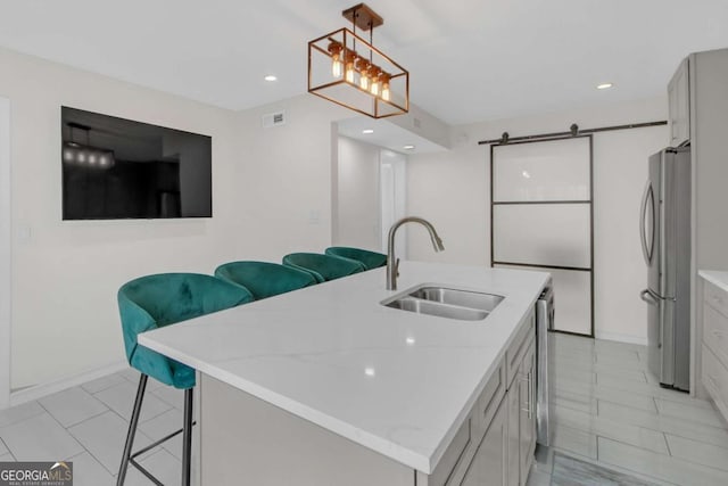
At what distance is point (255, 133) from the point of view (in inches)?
150

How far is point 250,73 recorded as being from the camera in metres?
2.90

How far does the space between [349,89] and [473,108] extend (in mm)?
1483

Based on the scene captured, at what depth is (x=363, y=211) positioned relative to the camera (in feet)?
14.2

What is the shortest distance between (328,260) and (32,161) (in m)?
2.21

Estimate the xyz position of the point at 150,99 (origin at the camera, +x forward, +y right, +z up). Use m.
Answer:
(3.22, -1.90, 1.27)

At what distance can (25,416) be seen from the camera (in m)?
2.35

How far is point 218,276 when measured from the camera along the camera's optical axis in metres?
2.02

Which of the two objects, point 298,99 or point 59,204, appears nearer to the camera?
point 59,204

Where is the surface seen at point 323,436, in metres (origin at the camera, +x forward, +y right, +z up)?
(0.75, -0.08, -0.40)

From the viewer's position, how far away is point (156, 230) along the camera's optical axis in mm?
3326

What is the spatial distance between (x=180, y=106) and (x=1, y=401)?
2.65 meters

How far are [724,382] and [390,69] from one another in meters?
2.94

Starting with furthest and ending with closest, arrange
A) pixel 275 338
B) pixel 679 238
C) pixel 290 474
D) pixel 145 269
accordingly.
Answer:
pixel 145 269
pixel 679 238
pixel 275 338
pixel 290 474

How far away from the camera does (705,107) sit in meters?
2.41

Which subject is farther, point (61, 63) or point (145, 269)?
point (145, 269)

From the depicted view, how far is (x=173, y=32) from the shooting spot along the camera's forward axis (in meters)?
2.26

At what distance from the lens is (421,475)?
63 centimetres

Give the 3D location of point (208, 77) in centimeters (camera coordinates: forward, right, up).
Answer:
(299, -128, 136)

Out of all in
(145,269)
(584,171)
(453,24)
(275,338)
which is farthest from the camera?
(584,171)

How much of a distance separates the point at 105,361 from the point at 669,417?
4.13m

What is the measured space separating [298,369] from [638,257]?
13.2ft

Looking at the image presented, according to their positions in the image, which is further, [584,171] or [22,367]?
[584,171]
